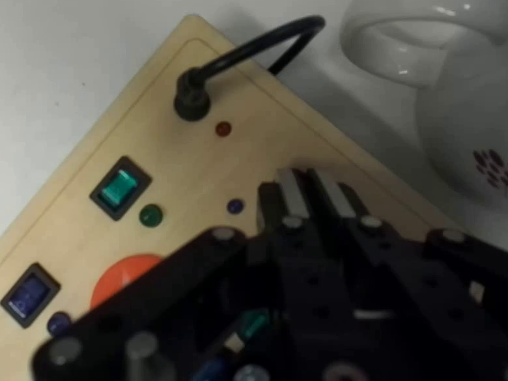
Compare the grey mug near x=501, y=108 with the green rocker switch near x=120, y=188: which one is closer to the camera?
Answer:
The grey mug.
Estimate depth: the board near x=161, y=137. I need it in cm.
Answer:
About 17.4cm.
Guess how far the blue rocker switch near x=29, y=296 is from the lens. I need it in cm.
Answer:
About 17.8cm.
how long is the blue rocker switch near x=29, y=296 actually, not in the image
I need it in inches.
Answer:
About 0.8in.
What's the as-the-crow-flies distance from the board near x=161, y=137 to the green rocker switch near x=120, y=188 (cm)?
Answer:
About 2.4cm.
